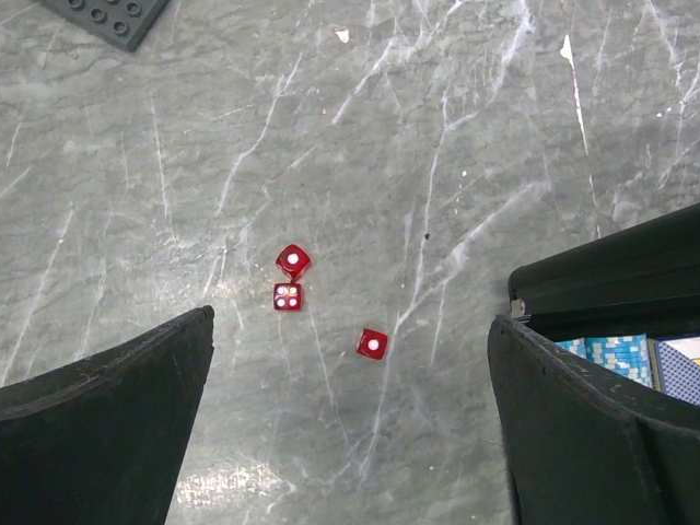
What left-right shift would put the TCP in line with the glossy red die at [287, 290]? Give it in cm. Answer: left 4.8 centimeters
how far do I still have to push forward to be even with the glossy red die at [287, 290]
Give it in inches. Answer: 4.0 inches
